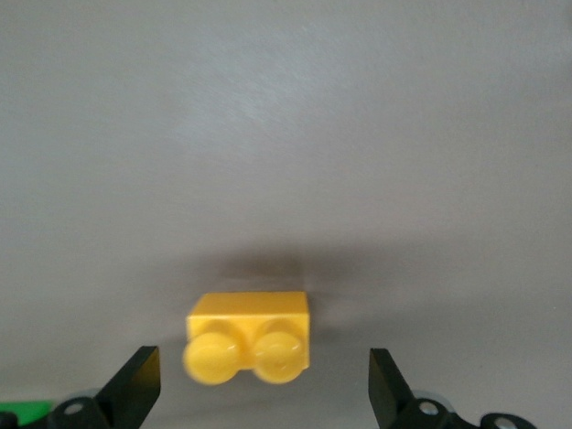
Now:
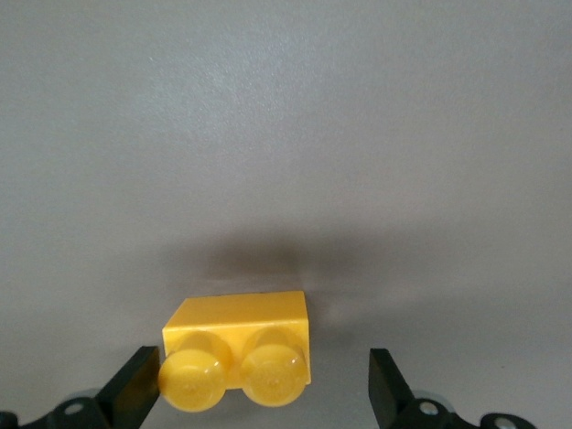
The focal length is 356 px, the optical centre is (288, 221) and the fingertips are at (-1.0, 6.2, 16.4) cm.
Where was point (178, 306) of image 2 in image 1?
[200, 299]
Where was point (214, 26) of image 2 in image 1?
[252, 68]
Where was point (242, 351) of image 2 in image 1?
[254, 337]
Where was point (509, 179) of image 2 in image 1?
[496, 203]
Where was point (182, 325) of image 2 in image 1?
[203, 314]
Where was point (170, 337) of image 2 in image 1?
[193, 323]
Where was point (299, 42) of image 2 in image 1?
[320, 84]
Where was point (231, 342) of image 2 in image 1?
[244, 329]
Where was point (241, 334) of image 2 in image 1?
[252, 323]
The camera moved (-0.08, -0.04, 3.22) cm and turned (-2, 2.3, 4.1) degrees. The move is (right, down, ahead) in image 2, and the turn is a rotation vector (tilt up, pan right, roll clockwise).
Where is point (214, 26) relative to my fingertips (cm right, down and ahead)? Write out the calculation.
Same point in image 1: (252, 68)
Lens distortion: small
Corrected for the turn = (252, 68) rotated by (2, -2.3, -4.1) degrees = (225, 56)
Parallax in y = 56 − 26 = 30 px
Pixels from centre = 56 − 221 = -165 px
Depth = (focal length × move down − pixels from centre × move ahead) / parallax = (356 × (-0.04) − (-165) × 3.22) / 30 = (-14.24 − (-531.3)) / 30 = 517.06 / 30 = 17.2 cm
Right of the camera ≈ -3.6 cm
Down from the camera ≈ -9.6 cm
From the fingertips = (right, down, depth) − fingertips = (-3.6, -9.6, 17.2) − (-1.0, 6.2, 16.4) = (-2.6, -15.8, 0.8) cm
Would the fingertips close on that exact spot? no
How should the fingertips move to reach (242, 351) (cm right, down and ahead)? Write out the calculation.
Same point in image 1: (254, 337)
Lens distortion: small
Corrected for the turn = (254, 337) rotated by (2, -2.3, -4.1) degrees = (248, 326)
Parallax in y = 326 − 351 = -25 px
Pixels from centre = 326 − 221 = 105 px
Depth = (focal length × move down − pixels from centre × move ahead) / parallax = (356 × (-0.04) − 105 × 3.22) / (-25) = (-14.24 − 338.1) / (-25) = -352.34 / (-25) = 14.1 cm
Right of the camera = (x − centre x) × depth / focal length = (242 − 288) × 14.1 / 356 = -1.8 cm
Down from the camera = (y − centre y) × depth / focal length = (351 − 221) × 14.1 / 356 = 5.1 cm
From the fingertips = (right, down, depth) − fingertips = (-1.8, 5.1, 14.1) − (-1.0, 6.2, 16.4) = (-0.8, -1.1, -2.3) cm
Would the fingertips close on that exact spot? maybe
